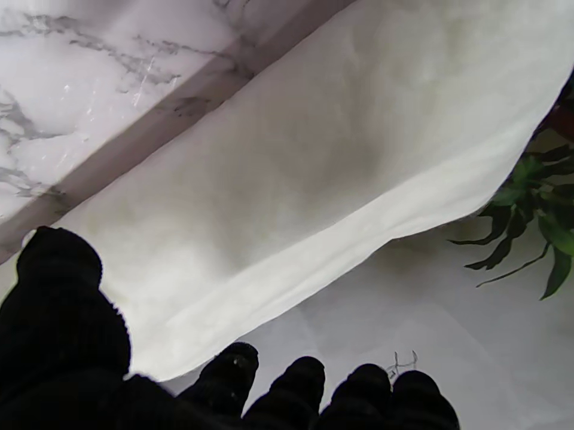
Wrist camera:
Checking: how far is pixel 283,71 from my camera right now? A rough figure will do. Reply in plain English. Depth: 7 inches.
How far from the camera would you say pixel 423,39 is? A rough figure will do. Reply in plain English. Estimated at 6 inches.
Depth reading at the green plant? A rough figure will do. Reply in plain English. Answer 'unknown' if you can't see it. Estimated at 23 inches.
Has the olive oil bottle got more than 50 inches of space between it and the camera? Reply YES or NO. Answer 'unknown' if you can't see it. unknown
